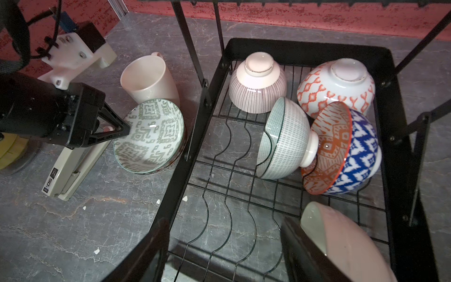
(1) Someone wants to drag the ribbed pink-striped bowl @ column 257, row 90 to the orange-patterned bowl @ column 336, row 87. Do they drag it right or left in the picture?
Solution: right
(2) To get the cream stapler over to the ribbed pink-striped bowl @ column 257, row 90, would it have to go right or left in the image?
Solution: right
(3) Which way — right or left — should the gripper move to line up with the dish rack @ column 305, row 46?
Solution: right
(4) Against the tilted blue-and-white bowl @ column 359, row 158, is the pale green bowl @ column 283, row 139 positioned right or left in this shot?
Solution: left
(5) Which way do we move the pale pink bowl @ column 342, row 244 to line it up with the gripper, right or left in the photo?
Solution: left
